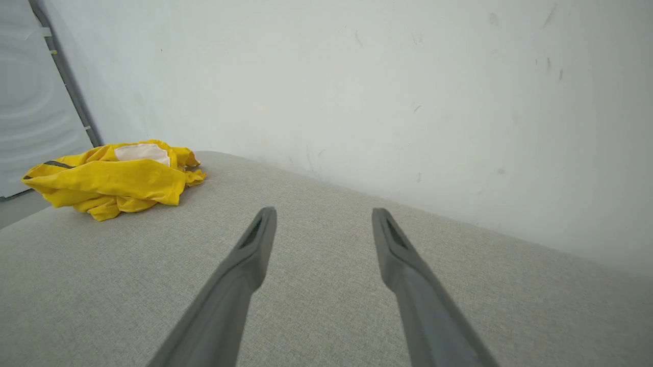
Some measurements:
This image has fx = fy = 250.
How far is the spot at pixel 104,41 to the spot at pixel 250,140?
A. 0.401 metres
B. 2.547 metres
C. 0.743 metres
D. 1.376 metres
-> C.
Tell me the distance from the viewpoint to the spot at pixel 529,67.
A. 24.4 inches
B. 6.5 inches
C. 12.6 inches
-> C.
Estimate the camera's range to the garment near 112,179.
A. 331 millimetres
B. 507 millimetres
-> A.
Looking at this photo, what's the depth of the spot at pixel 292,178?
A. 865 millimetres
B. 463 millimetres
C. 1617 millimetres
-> B.
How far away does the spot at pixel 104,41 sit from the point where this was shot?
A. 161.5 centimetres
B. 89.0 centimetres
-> B.
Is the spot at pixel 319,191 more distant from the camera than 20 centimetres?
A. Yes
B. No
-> A.
